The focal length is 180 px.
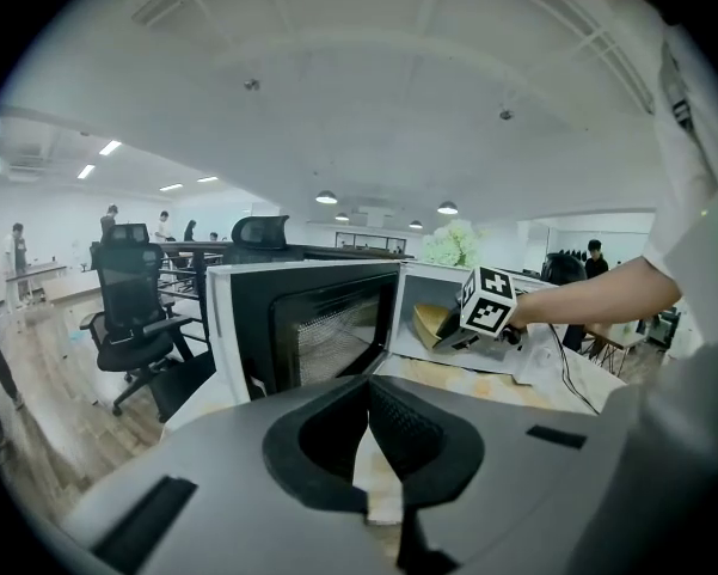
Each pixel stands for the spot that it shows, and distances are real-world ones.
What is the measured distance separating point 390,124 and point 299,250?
3.57 meters

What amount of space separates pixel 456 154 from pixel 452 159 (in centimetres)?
19.3

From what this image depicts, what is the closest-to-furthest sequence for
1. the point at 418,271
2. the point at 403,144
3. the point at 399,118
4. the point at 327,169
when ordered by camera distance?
the point at 418,271 → the point at 399,118 → the point at 403,144 → the point at 327,169

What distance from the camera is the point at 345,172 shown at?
176.02 inches

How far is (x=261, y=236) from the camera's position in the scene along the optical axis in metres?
0.77

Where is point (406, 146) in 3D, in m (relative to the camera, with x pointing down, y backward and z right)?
(-2.994, -3.158, 0.994)

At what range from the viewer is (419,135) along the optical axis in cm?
278.0

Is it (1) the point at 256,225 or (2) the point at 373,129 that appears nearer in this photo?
(1) the point at 256,225

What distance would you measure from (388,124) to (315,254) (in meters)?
3.43

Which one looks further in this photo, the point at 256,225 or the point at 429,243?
the point at 256,225

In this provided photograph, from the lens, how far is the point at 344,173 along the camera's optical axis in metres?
4.53

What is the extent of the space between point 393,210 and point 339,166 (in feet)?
9.81

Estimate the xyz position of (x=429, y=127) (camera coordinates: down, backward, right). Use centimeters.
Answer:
(-295.5, -251.6, 127.7)

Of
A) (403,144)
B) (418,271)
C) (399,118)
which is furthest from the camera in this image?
(403,144)

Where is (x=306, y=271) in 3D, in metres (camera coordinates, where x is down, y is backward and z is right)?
(-0.014, -0.157, -0.047)

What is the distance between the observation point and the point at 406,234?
330.10 inches

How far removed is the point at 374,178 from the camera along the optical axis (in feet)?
15.19

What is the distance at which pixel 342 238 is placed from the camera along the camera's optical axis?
8792mm

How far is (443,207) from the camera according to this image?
161.93 inches

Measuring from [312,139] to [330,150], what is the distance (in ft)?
1.65

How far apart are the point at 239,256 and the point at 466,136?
408.3cm

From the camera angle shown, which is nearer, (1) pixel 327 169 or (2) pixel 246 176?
(2) pixel 246 176

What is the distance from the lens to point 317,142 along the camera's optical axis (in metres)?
3.32
